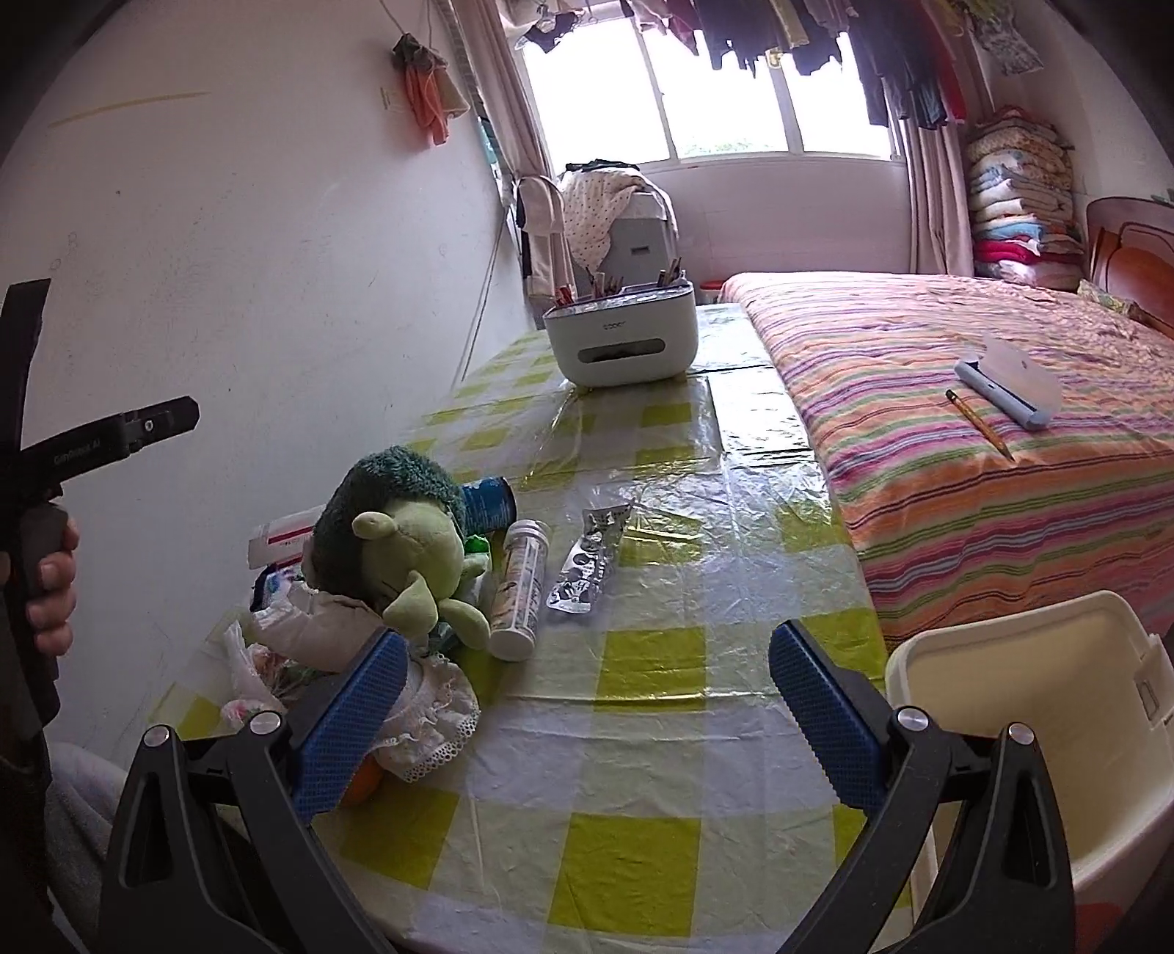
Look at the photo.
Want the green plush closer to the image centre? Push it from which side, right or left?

left

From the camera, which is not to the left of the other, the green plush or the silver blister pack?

the silver blister pack

